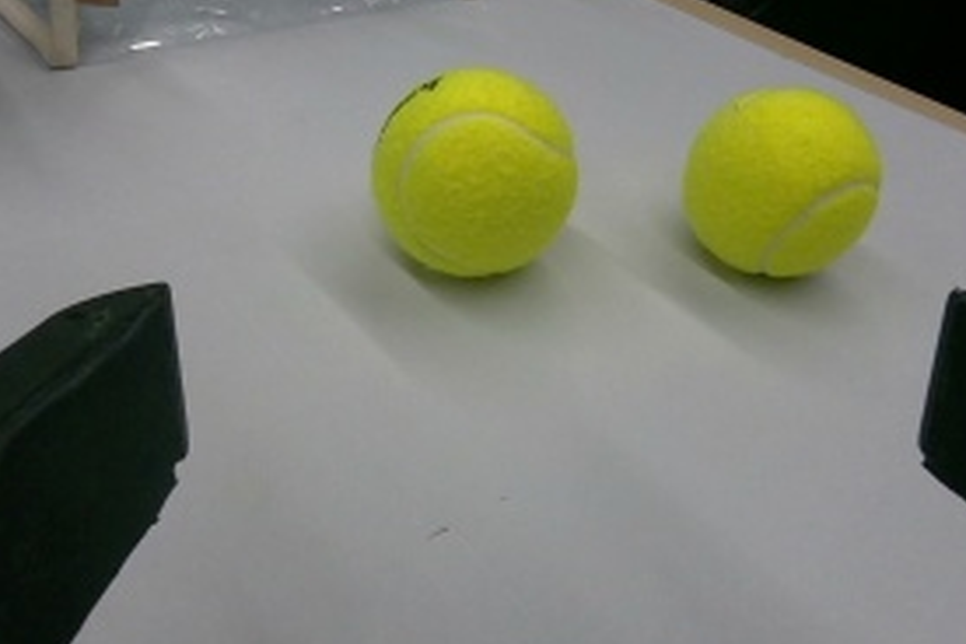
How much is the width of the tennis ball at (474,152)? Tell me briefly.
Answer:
Edge to edge, the tennis ball at (474,152) spans 0.062 meters.
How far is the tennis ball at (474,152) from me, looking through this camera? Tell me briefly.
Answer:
Looking through the camera, the tennis ball at (474,152) is about 0.216 meters away.
